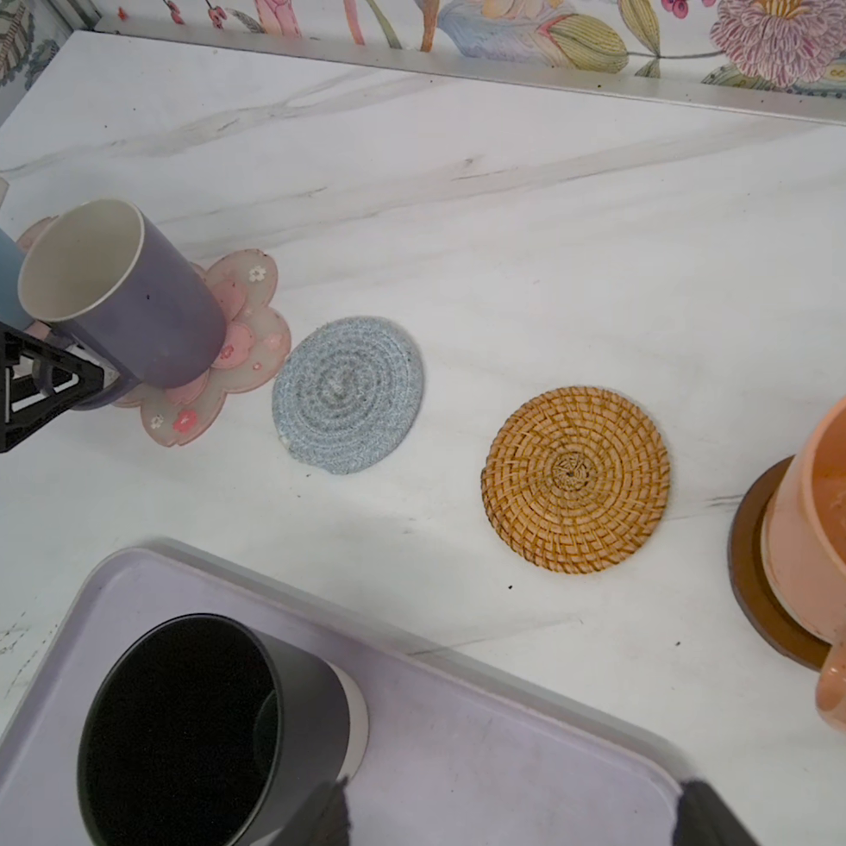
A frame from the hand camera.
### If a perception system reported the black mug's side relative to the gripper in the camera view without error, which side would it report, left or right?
left

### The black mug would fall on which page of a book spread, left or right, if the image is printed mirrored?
right

